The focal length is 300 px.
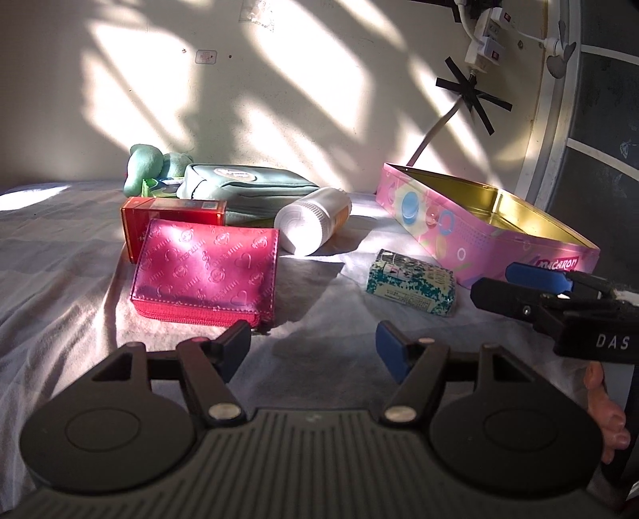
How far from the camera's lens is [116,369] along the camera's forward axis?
0.244ft

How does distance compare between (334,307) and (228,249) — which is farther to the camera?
(334,307)

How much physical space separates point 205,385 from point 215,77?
0.473m

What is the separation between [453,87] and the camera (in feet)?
1.554

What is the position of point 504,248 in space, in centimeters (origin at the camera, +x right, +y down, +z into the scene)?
(19.6, -0.8, 25.8)

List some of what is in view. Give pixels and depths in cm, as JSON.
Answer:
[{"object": "red box", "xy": [171, 215], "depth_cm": 21.0}, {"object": "pink wallet", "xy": [208, 272], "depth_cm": 18.9}, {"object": "small green patterned box", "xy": [411, 281], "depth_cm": 23.1}, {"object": "green plush toy", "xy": [146, 164], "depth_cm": 34.4}, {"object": "white bottle", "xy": [313, 219], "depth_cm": 26.8}, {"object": "open pink biscuit tin", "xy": [495, 239], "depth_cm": 25.2}]

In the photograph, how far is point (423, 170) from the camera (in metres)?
0.526

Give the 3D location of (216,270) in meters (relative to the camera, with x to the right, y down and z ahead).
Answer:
(-0.063, 0.009, 0.190)

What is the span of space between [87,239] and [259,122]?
0.325 metres

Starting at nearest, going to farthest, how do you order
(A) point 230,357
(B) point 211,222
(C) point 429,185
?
1. (A) point 230,357
2. (B) point 211,222
3. (C) point 429,185

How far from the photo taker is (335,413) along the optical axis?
6.0 centimetres

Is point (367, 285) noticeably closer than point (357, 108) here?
Yes

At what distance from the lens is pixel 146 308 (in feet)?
0.565

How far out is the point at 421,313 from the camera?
23.3cm

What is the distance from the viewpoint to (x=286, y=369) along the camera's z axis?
0.167 m

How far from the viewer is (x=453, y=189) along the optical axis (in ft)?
1.813

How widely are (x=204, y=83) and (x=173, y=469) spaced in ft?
1.634

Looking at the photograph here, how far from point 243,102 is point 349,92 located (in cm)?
18.0
